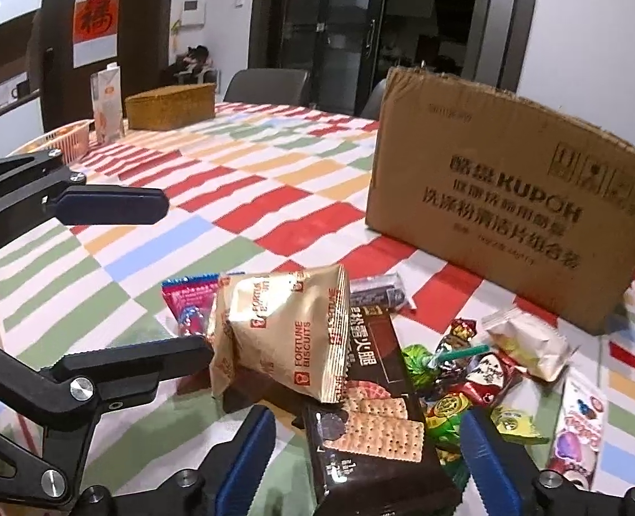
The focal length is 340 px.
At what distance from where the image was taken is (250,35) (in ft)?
5.88

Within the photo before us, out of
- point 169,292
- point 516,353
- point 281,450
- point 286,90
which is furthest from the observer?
point 286,90

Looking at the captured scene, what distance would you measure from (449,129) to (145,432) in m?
0.27

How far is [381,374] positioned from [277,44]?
2220mm

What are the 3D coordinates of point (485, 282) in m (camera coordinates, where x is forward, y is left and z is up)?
(0.258, -0.138, -0.017)

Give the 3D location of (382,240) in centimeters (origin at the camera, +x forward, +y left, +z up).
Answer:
(30.5, -5.8, 1.6)

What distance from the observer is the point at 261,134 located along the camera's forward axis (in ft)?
2.04

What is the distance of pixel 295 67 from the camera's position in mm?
1859

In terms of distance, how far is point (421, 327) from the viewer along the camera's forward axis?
21.6cm

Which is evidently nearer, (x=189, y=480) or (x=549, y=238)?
(x=189, y=480)

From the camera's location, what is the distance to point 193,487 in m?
0.07

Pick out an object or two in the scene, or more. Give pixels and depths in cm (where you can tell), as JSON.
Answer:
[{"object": "open-topped brown cardboard box", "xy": [518, 202], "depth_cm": 21.4}, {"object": "carton", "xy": [107, 99]}, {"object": "white wrapped cake", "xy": [527, 344], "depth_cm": 17.7}, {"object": "woven tan box", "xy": [171, 105], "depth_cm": 69.2}, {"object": "dark brown cracker packet", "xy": [379, 452], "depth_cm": 11.9}, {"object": "flat pink-and-white sachet", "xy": [576, 427], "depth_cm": 13.3}]

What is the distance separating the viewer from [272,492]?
0.13 metres

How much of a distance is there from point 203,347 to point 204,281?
0.361 feet

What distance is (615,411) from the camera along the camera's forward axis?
14.7 centimetres

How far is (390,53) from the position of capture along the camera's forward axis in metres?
3.48

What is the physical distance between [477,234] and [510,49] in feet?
4.26

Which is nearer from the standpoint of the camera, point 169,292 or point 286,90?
point 169,292
